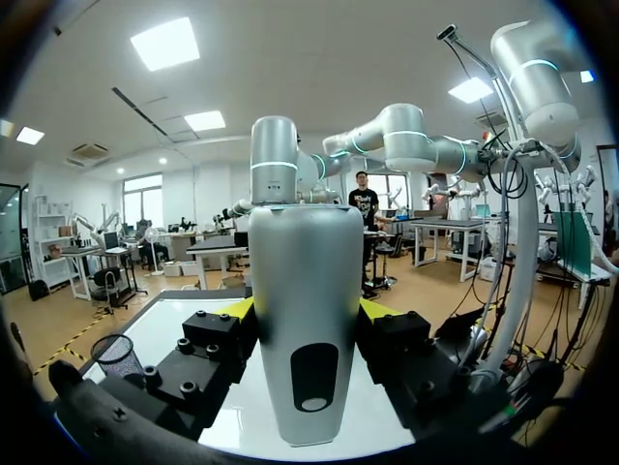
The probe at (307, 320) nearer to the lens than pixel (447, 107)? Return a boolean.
True
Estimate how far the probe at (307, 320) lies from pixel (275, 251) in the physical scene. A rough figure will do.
About 3 cm.
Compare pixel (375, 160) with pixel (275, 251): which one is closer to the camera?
It's pixel (275, 251).
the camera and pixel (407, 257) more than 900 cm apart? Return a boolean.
False
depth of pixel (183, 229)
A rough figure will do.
The depth is 395 cm.
